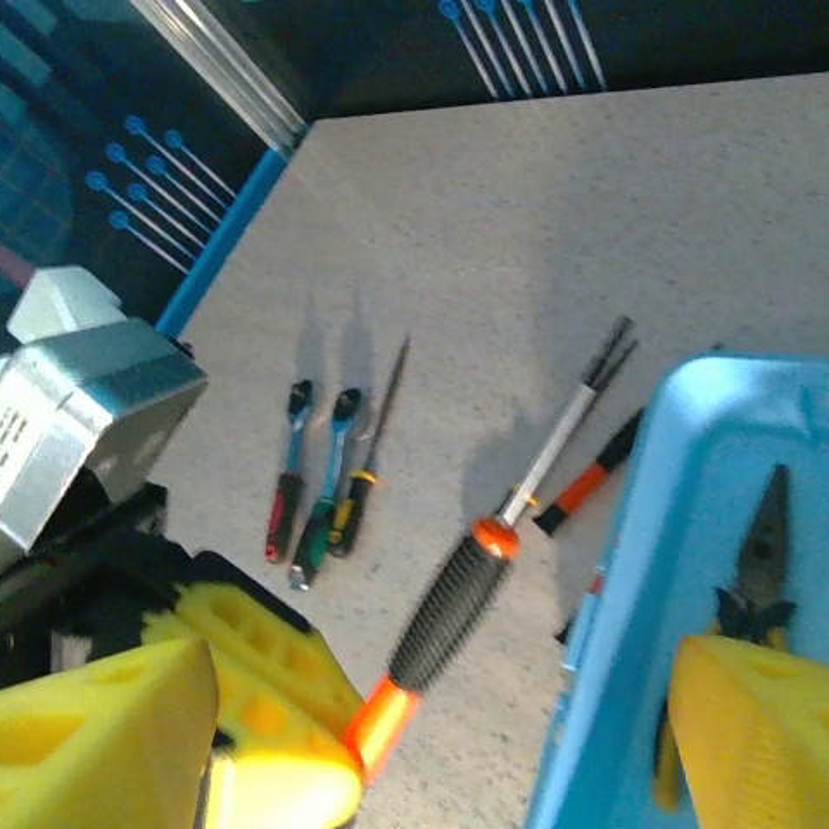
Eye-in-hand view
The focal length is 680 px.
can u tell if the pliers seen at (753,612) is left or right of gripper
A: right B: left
A

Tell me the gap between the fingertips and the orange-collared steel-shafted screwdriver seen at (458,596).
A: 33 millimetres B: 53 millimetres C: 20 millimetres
B

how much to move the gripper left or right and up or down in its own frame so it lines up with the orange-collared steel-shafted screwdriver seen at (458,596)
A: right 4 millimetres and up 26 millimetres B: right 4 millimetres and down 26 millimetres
B

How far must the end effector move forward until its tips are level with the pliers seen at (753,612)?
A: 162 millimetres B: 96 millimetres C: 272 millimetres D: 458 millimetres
A

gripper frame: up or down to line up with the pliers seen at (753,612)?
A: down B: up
A

